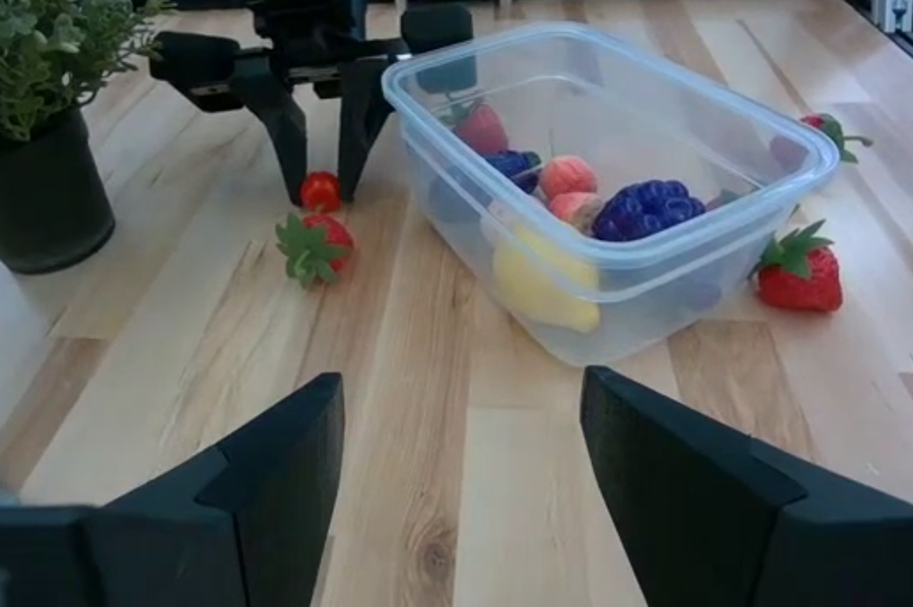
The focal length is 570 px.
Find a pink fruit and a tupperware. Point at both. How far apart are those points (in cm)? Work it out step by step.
Pink fruit: at (567, 175), depth ≈ 30.6 cm
Tupperware: at (596, 101), depth ≈ 30.6 cm
Difference across the image ≈ 4.3 cm
Depth difference = 30.6 − 30.6 = 0.0 cm
Straight-line distance = √(difference across the image² + depth difference²) = √(4.3² + 0.0²) = 4.3 cm
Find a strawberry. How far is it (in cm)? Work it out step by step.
Location: (799, 269)
Opposite edges: (795, 230), (801, 309)
Apparent size = √((801 − 795)² + (309 − 230)²) = 79 px
Actual size ≈ 3.6 cm
Depth = focal length × actual size ÷ apparent size = 570 × 3.6 ÷ 79 = 26.0 cm
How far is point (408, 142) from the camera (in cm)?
27.9
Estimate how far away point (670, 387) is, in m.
0.241
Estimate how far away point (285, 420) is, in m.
0.083
